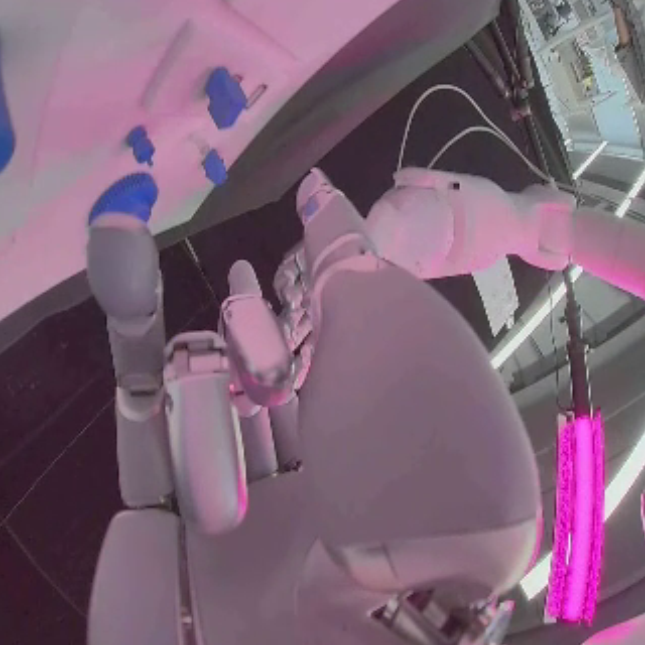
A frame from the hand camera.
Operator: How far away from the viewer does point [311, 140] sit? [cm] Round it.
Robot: 45
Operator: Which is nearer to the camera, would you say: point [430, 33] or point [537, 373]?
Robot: point [430, 33]
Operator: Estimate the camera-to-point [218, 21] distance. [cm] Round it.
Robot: 10
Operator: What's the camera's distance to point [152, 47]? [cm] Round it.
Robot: 9
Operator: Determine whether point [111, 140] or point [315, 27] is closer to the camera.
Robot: point [111, 140]
